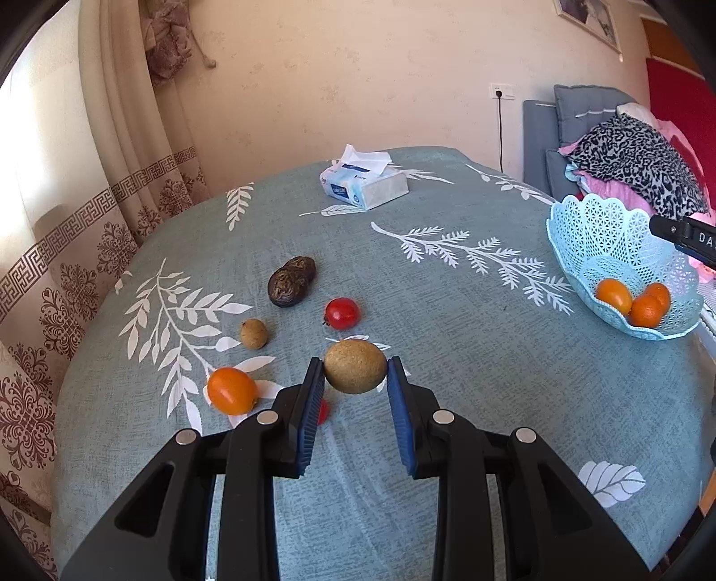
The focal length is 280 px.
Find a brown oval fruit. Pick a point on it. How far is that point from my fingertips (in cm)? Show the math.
Where the fingertips would meet: at (354, 366), depth ≈ 13.1 cm
Brown oval fruit: at (355, 367), depth ≈ 11.2 cm
Forward = object depth - fingertip depth = 11.2 - 13.1 = -1.9 cm
Right of the fingertips ≈ 0.0 cm
Down from the fingertips ≈ -0.5 cm
Distance = √(forward² + right² + down²) = √((-1.9)² + 0.0² + (-0.5)²) = 2.0 cm
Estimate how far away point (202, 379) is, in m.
0.22
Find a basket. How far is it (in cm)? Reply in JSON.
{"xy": [582, 233], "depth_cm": 24.9}
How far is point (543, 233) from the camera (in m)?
0.29
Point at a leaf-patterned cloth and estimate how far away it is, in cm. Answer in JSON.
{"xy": [448, 358], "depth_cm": 20.2}
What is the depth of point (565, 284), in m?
0.23
